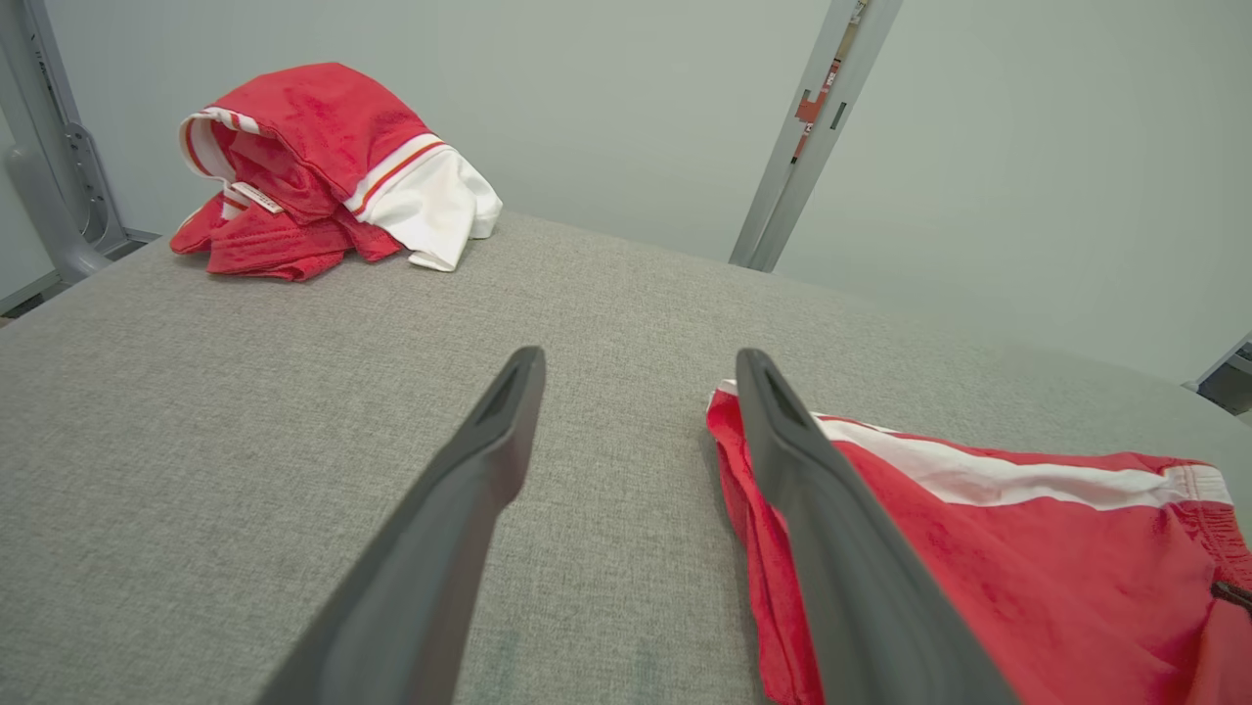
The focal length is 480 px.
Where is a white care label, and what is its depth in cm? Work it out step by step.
Position in the image: (241, 187)
Opposite edges: (235, 183), (282, 212)
Size in pixels = √((282 - 235)² + (212 - 183)²) = 55 px
Actual size ≈ 2.9 cm
Distance from the camera = focal length · actual size / size in pixels = 480 · 2.9 / 55 = 25.3 cm
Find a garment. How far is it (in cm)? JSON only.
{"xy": [340, 177], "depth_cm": 28.0}
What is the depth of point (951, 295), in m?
0.795
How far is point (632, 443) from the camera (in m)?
0.236
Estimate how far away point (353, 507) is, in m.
0.183
